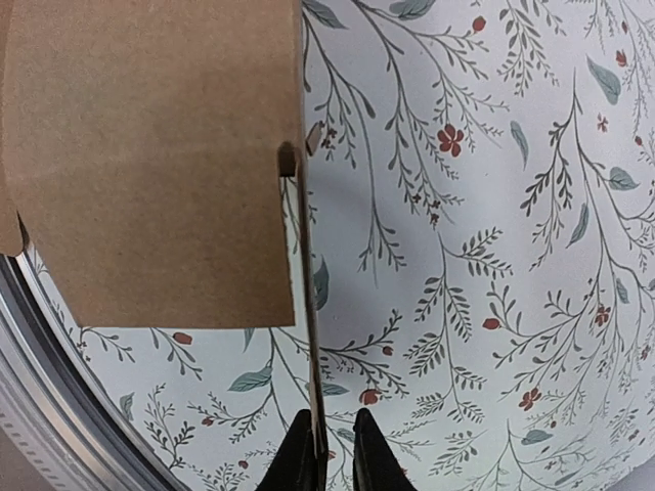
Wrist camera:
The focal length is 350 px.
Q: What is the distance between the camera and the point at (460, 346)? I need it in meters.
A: ~0.179 m.
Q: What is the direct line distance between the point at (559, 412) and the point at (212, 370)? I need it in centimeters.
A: ~24.7 cm.
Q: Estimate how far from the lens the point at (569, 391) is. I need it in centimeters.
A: ~19.7 cm.
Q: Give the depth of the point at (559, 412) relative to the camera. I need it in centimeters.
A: ~20.3 cm.
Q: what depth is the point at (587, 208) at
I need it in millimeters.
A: ~162 mm.
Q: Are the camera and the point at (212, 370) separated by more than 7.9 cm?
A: Yes.
